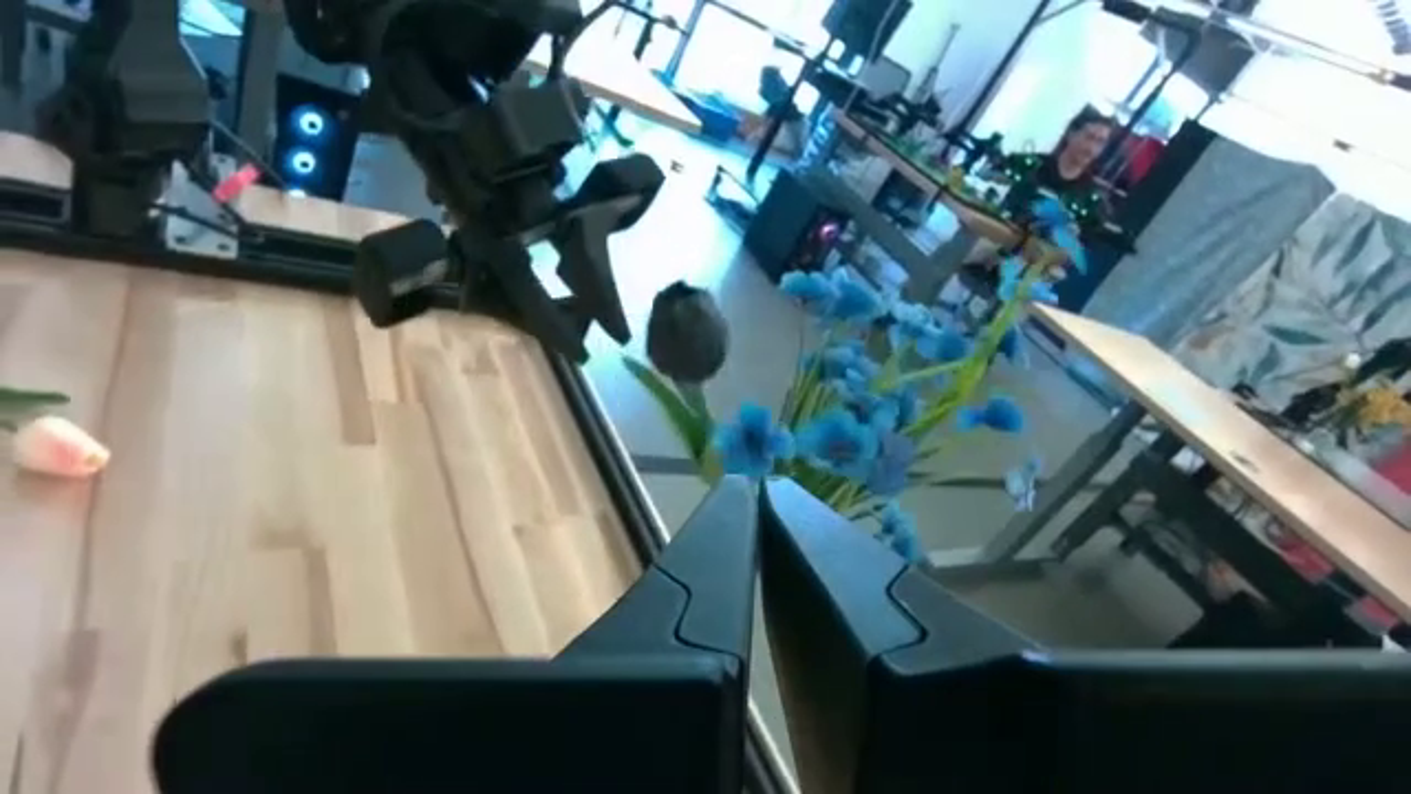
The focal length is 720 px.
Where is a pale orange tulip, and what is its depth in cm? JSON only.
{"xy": [56, 451], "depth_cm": 40.2}
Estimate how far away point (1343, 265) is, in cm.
374.5
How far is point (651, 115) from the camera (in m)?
1.60
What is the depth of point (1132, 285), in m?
4.45
